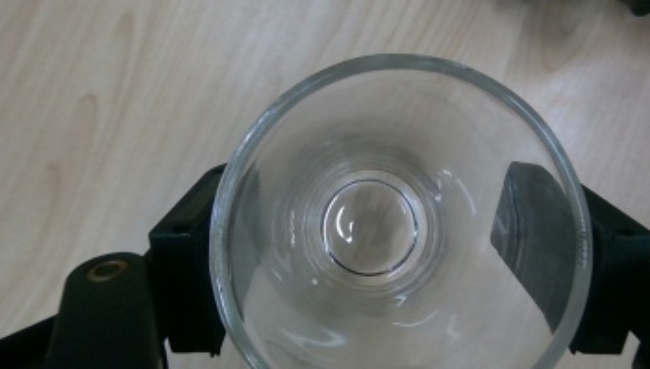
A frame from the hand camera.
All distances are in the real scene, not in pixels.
Prompt: how far apart point <8, 147> and point <517, 6>
Response: 28.6 cm

Prompt: Compared to point <639, 305>, how much farther from the lens is point <517, 6>?
Response: 13.4 cm

Prompt: How far from the camera would you say point <602, 91> is?
Response: 19.7 cm

